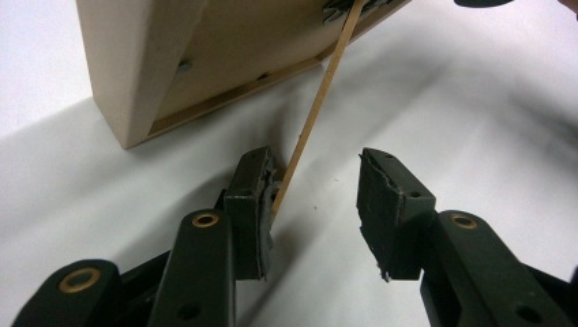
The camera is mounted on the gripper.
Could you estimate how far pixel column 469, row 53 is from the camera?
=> 24.4 cm
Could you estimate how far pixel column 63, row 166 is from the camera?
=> 11.2 cm
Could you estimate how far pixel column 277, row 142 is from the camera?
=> 14.5 cm
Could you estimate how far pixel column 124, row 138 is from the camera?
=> 10.8 cm
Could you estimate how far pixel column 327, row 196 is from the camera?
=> 13.9 cm
